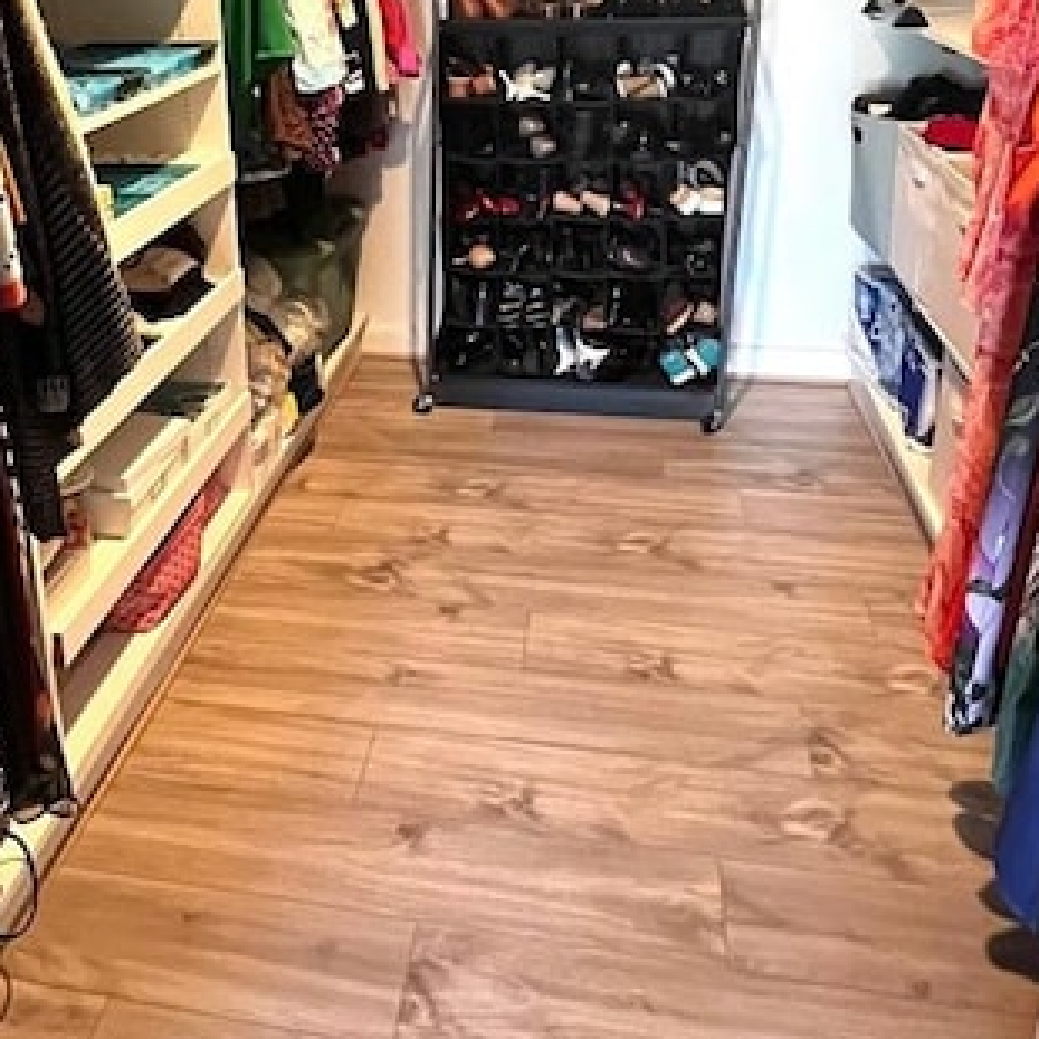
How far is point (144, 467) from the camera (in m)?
2.064
